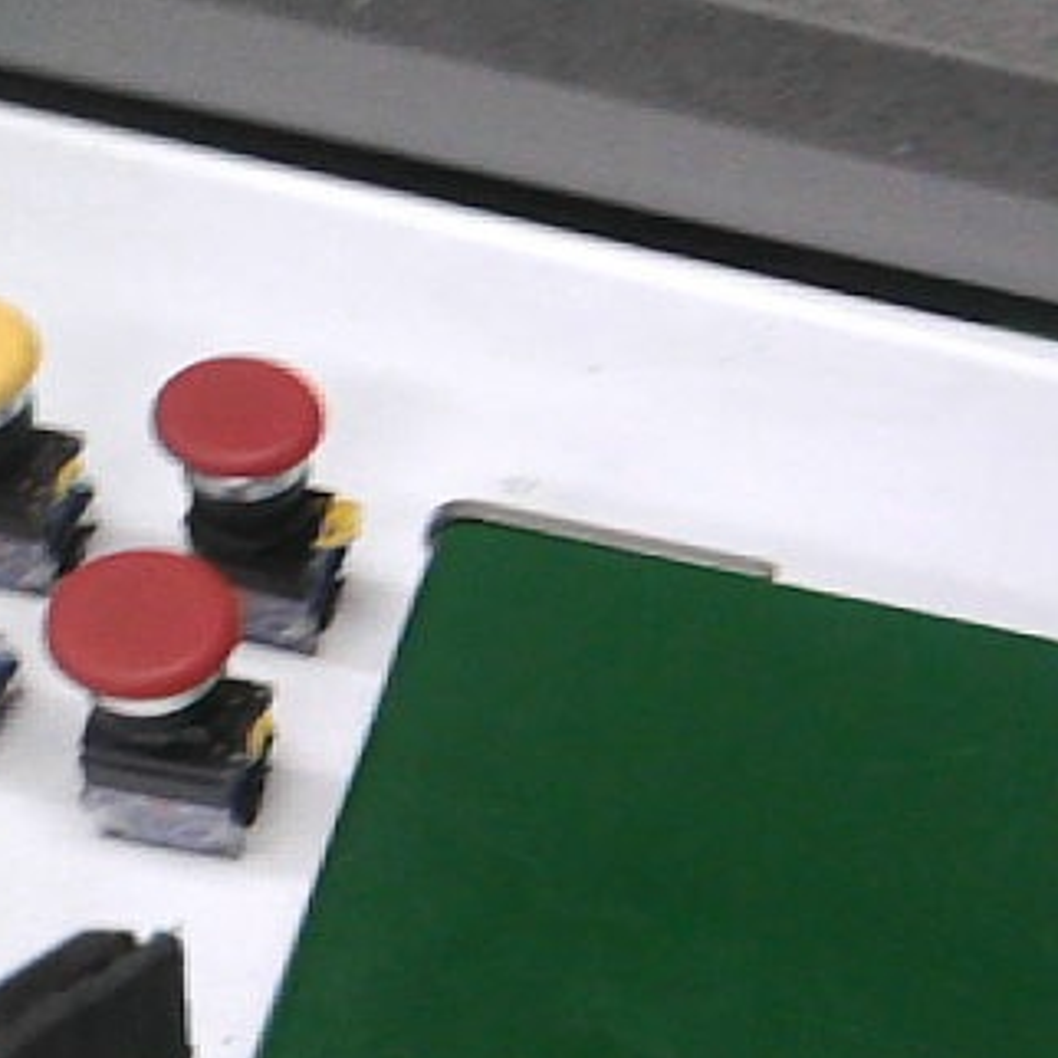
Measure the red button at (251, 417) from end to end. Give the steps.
Physical span ≈ 3.6 cm
Edges: (156, 417), (320, 417)
Span in pixels = 320 - 156 = 164 px
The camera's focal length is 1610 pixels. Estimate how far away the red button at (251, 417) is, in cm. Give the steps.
Depth = focal length × physical span / span in pixels = 1610 × 3.6 / 164 = 35.3 cm
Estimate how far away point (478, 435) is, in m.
0.477
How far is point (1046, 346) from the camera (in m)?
0.540
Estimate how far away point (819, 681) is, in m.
0.356
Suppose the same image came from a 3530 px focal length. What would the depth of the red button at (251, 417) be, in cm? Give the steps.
Depth = focal length × physical span / span in pixels = 3530 × 3.6 / 164 = 77.5 cm
